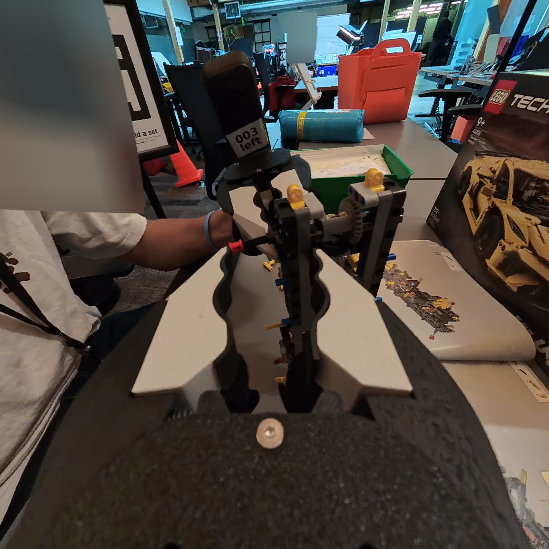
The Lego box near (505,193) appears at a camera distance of 33.5 cm.
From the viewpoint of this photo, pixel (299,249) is 13.7 cm away.
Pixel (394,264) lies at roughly 43.7 cm from the camera.
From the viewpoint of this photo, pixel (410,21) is 458.8 cm away.
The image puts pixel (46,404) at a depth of 31.2 cm.
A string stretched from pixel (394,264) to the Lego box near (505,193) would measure 17.8 cm.
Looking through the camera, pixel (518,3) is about 333.6 cm away.
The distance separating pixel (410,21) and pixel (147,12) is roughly 529.6 cm.
